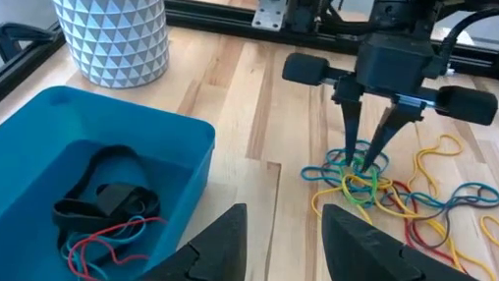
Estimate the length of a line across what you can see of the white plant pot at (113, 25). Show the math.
Actual size ≈ 12.1 cm
Opposite edges: (65, 35), (166, 35)
Size in pixels = 166 - 65 = 101 px
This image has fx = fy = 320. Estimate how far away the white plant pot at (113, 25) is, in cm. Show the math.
Depth = focal length * actual size / size in pixels = 320 * 12.1 / 101 = 38.3 cm
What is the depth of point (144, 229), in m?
0.286
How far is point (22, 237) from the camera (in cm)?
28.4
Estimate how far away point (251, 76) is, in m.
0.486
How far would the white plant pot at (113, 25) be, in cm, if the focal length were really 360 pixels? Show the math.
Depth = focal length * actual size / size in pixels = 360 * 12.1 / 101 = 43.1 cm
